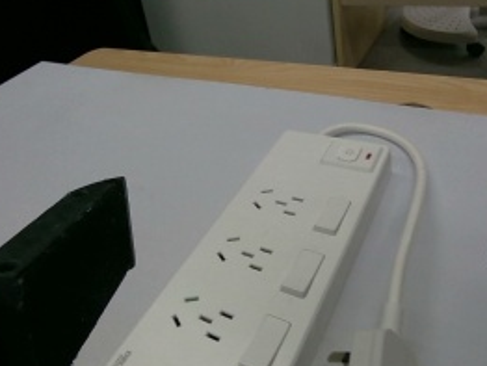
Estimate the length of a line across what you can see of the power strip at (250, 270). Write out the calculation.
Physical span ≈ 9.0 cm
Edges: (204, 236), (324, 327)
Span in pixels = √((324 − 204)² + (327 − 236)²) = 151 px
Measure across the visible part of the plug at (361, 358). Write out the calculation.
Physical span ≈ 3.8 cm
Edges: (329, 358), (413, 358)
Span in pixels = 413 − 329 = 84 px
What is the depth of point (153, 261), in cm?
27.4
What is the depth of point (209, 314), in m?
0.208
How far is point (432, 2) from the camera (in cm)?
129.0
